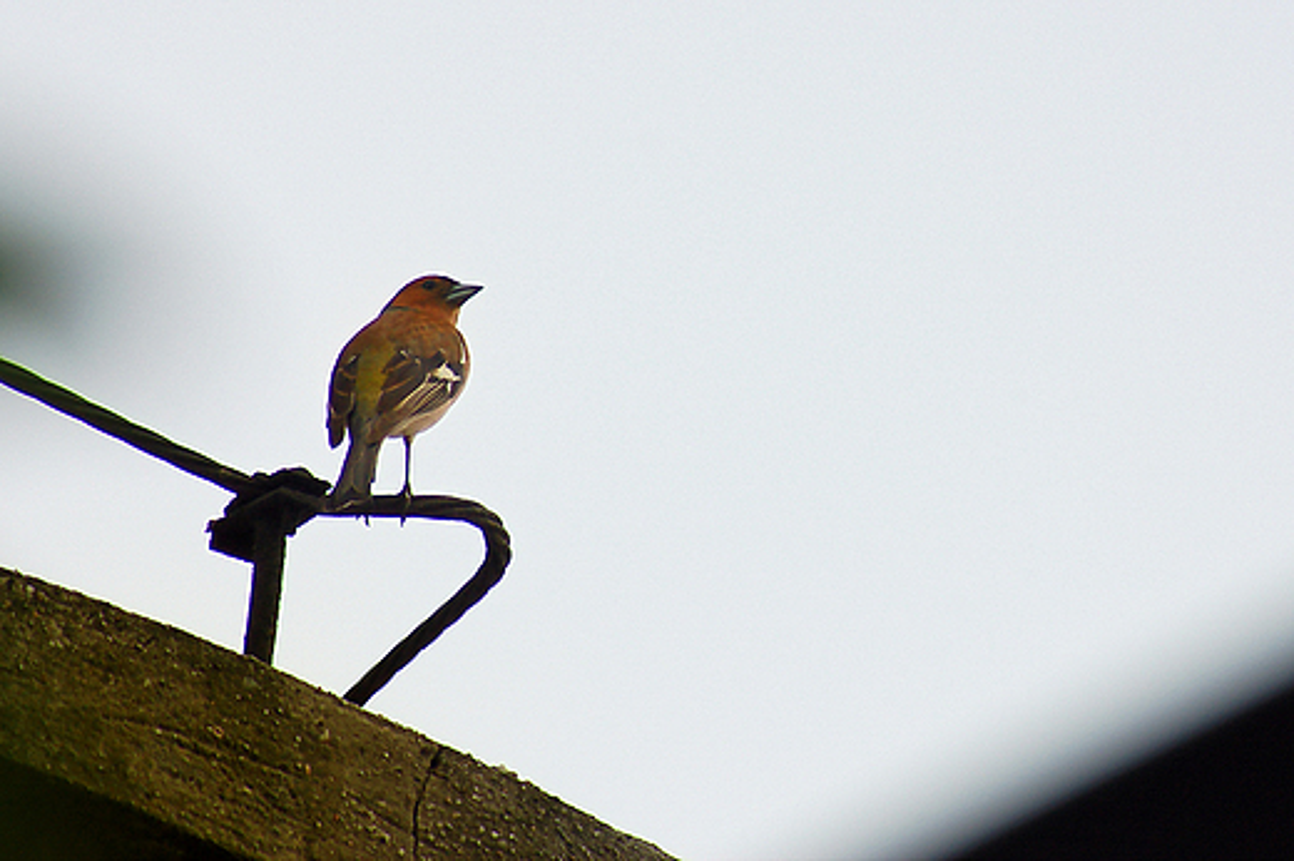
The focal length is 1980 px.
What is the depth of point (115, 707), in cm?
58.1
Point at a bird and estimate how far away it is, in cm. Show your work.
Location: (396, 379)
Edge pixels: (334, 506), (449, 277)
Span in pixels = √((449 - 334)² + (506 - 277)²) = 256 px
Real span ≈ 14.0 cm
Depth = focal length · real span / span in pixels = 1980 · 14.0 / 256 = 108.3 cm
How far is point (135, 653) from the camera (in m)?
0.588
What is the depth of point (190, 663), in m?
0.595
